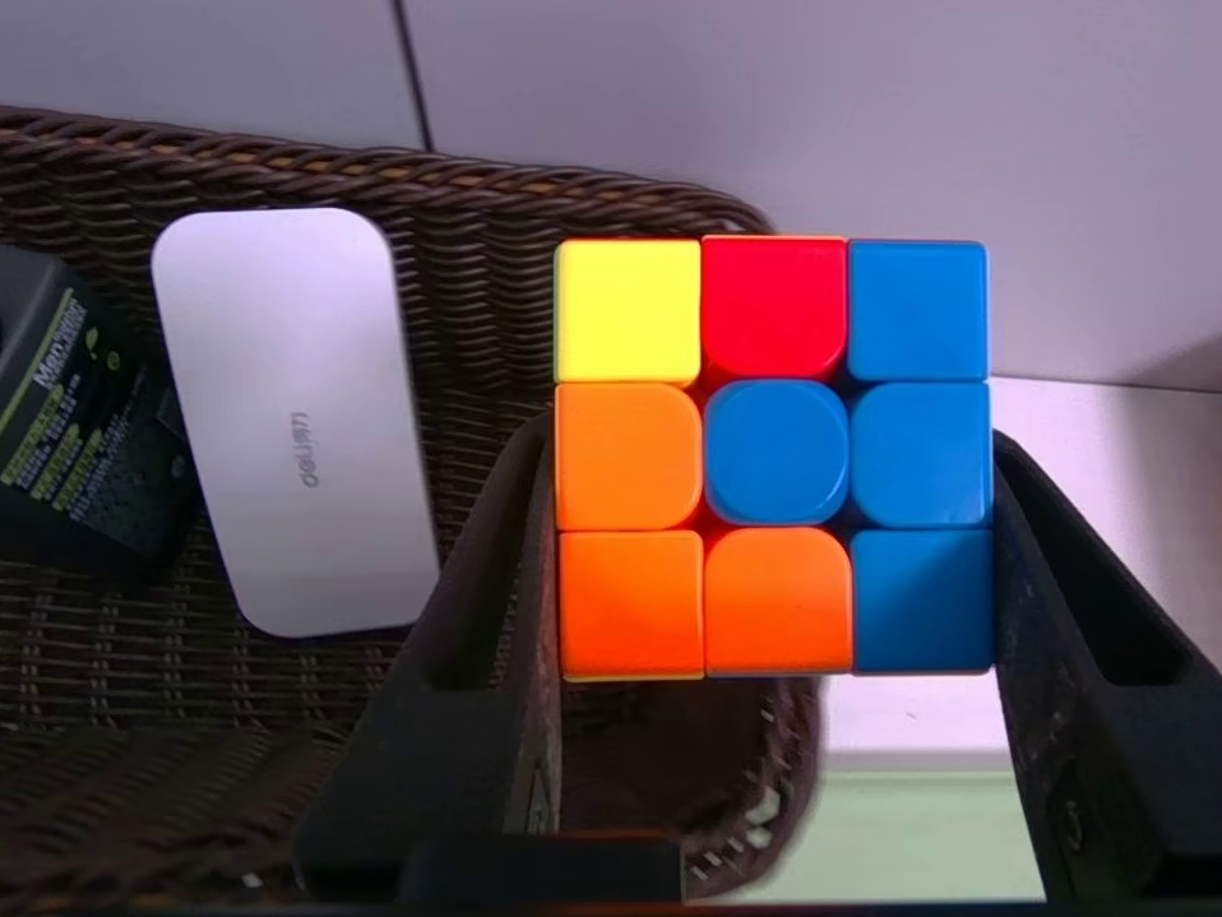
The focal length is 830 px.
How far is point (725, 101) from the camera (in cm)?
22.6
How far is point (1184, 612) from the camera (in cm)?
34.3
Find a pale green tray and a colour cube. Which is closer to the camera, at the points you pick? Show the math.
Pale green tray: pixel (912, 833), depth ≈ 29.2 cm
Colour cube: pixel (777, 450), depth ≈ 10.8 cm
Comparison: 10.8 < 29.2
Closer to the camera: colour cube
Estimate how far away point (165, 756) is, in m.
0.235
